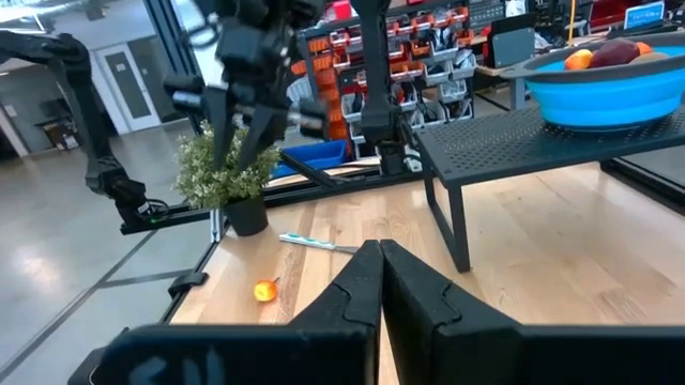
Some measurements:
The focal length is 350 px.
Operator: If I'm looking through this camera, how far away is pixel (20, 75)? Answer in a sentence.
Robot: It's 4.418 meters away.
Operator: What's the camera's distance to pixel (309, 270)? Answer in a sentence.
Robot: Pixel (309, 270) sits about 0.521 meters away.
Operator: Please determine how far apart pixel (306, 282) and pixel (35, 37) are. Tell me briefly.
Robot: Around 0.636 meters, point to point.
Operator: Give me the depth of pixel (29, 278). Tell me briefly.
Robot: Around 2.521 meters.
Operator: Tell me the distance between the camera and pixel (517, 151). Tell me briefly.
Robot: 0.416 meters.
Operator: What's the distance to pixel (35, 37) from the camera position? Answer in a sentence.
Robot: That's 0.598 meters.
Operator: Please tell me whether pixel (306, 282) or pixel (44, 235) is farther from the camera. Tell me briefly.
Robot: Looks like pixel (44, 235).
